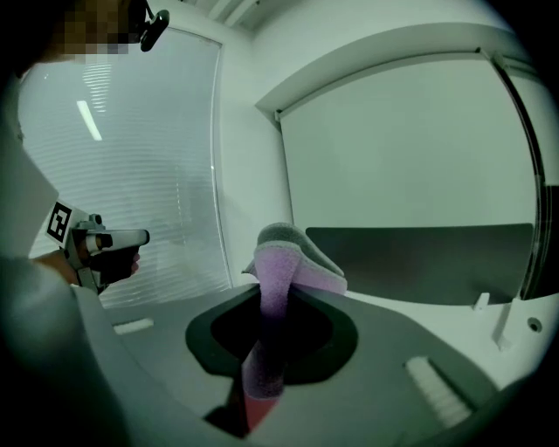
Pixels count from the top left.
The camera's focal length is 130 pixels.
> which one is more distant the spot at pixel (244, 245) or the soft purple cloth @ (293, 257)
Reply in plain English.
Checking the spot at pixel (244, 245) against the soft purple cloth @ (293, 257), the farther from the camera turns out to be the spot at pixel (244, 245).
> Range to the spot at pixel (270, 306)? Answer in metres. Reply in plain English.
From the lens, the spot at pixel (270, 306) is about 0.087m away.
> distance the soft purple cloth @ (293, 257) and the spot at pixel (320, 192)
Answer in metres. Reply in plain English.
Measured in 3D, the distance from the soft purple cloth @ (293, 257) to the spot at pixel (320, 192) is 0.602m.
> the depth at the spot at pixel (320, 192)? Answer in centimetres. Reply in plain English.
From where the picture was taken, the spot at pixel (320, 192) is about 63.4cm away.
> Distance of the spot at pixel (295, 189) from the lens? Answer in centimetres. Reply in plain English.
The camera is separated from the spot at pixel (295, 189) by 72.9cm.
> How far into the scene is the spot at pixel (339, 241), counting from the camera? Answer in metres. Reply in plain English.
The spot at pixel (339, 241) lies at roughly 0.403m from the camera.
